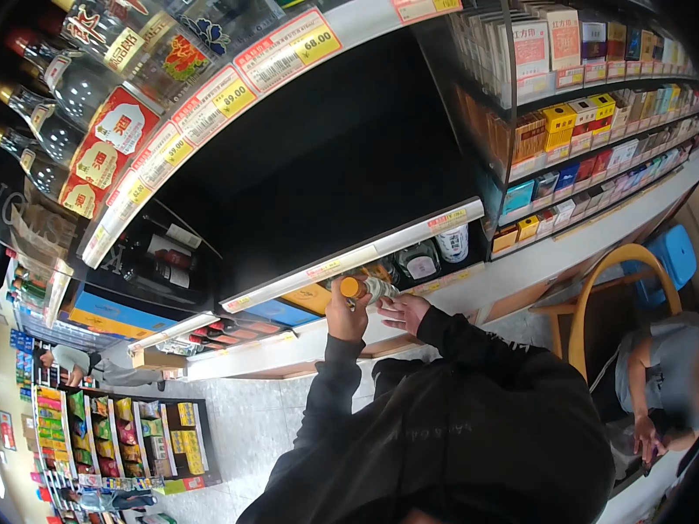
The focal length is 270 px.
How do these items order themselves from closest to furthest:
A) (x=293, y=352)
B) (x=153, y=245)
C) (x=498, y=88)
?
1. (x=498, y=88)
2. (x=153, y=245)
3. (x=293, y=352)

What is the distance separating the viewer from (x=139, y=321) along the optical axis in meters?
0.50

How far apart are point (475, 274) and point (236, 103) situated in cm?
65.2

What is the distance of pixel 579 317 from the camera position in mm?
552

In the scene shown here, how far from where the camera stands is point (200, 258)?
1.940 feet

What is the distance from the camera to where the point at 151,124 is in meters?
0.17

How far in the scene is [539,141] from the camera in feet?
0.93

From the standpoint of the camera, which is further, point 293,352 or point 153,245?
point 293,352

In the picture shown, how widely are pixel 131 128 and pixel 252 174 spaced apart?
481mm

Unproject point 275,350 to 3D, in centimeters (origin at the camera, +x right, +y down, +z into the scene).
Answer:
(-24.8, 30.1, 85.0)

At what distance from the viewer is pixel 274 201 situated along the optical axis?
2.198 feet

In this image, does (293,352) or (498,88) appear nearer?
(498,88)

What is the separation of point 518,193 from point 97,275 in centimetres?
82.8

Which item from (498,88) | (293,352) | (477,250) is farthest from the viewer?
(293,352)

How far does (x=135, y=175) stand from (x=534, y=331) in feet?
5.27

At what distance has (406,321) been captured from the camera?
0.57 meters

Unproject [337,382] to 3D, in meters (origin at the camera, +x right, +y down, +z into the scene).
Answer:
(-0.019, 0.201, 0.418)

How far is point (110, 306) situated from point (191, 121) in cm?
52.4

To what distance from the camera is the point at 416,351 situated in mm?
1457

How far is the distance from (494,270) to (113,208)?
30.97 inches

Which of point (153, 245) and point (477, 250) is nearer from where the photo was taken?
point (153, 245)

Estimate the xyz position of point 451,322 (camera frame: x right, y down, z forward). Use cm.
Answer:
(18.9, 11.0, 46.2)

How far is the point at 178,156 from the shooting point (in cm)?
18.7
